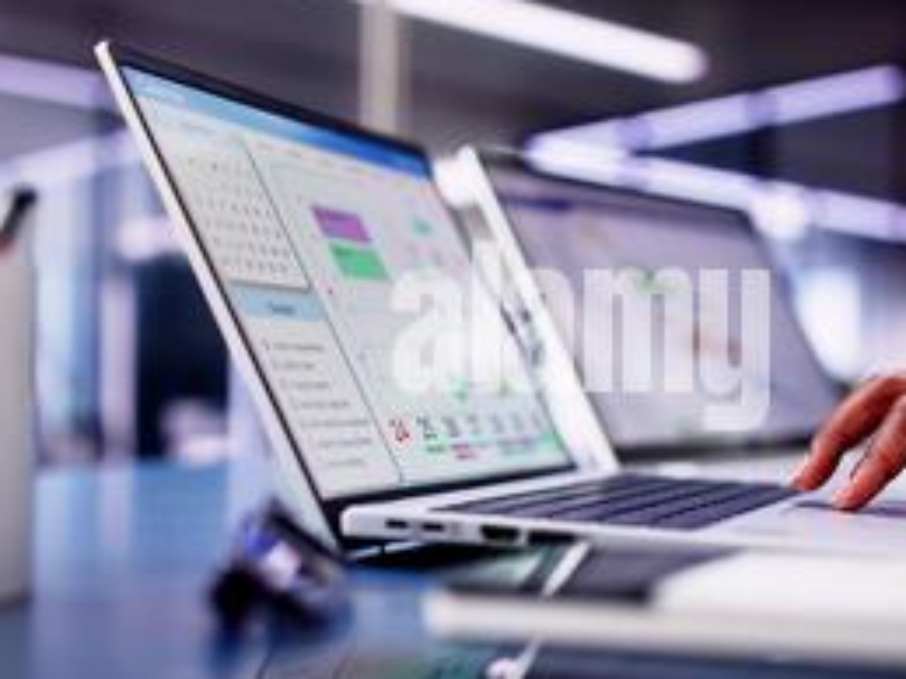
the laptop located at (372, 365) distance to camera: 0.847 metres.
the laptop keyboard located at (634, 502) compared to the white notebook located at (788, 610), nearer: The white notebook.
